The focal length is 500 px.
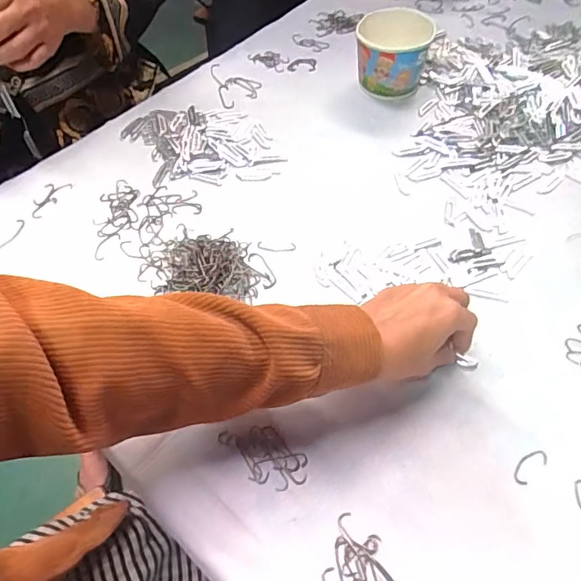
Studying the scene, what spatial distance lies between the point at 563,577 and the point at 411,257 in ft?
0.943

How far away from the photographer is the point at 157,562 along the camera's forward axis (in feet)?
1.334

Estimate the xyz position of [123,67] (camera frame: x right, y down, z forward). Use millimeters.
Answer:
(-236, -314, 692)

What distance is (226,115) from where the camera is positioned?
2.123 ft

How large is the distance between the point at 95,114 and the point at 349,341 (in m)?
0.545

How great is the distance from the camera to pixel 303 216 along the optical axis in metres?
0.535

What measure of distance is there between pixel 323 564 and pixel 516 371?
0.223 m

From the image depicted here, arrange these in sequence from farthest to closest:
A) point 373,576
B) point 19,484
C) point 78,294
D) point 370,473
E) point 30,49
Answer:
point 19,484
point 30,49
point 370,473
point 373,576
point 78,294

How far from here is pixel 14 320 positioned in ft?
0.843

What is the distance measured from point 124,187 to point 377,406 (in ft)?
1.223

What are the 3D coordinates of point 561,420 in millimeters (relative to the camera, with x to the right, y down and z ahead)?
(216, 103, 402)

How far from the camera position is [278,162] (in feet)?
1.939

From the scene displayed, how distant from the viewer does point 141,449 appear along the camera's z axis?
39.2 centimetres

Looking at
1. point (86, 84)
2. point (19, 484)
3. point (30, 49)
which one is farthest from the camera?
point (19, 484)

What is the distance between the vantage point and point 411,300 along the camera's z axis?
37.1 centimetres

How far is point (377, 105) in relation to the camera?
0.654 m

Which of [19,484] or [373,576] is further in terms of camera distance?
[19,484]

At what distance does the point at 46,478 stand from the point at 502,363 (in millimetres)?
1120

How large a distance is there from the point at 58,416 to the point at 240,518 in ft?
0.535

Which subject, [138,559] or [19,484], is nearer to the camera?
[138,559]

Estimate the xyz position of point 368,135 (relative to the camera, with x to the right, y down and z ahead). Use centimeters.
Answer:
(9.5, -19.0, 61.1)

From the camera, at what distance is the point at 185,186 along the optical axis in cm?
56.9

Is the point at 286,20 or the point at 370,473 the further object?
the point at 286,20
